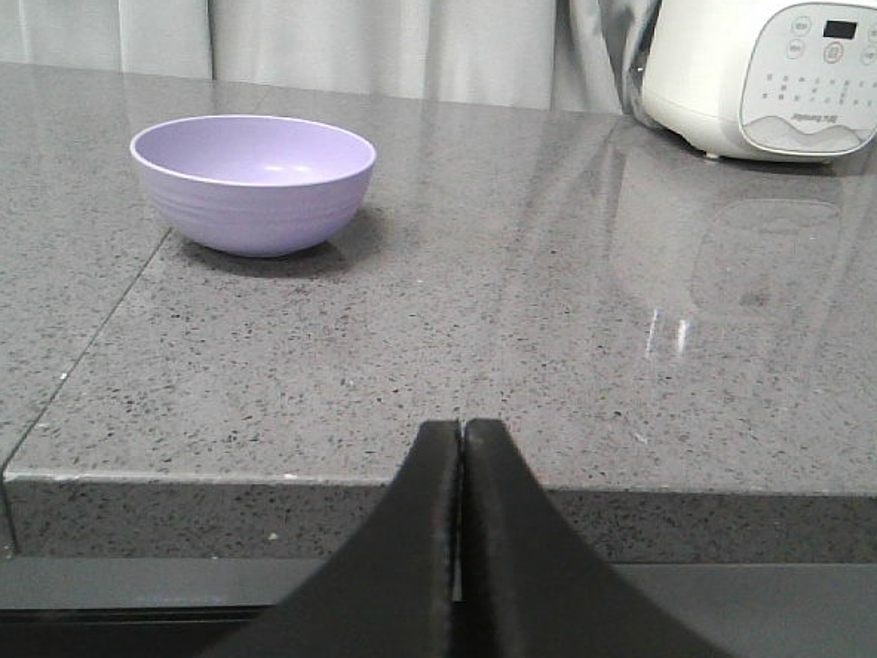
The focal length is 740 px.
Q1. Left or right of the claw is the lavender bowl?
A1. It's left for the lavender bowl.

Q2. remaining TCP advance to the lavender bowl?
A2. Looks like 261mm.

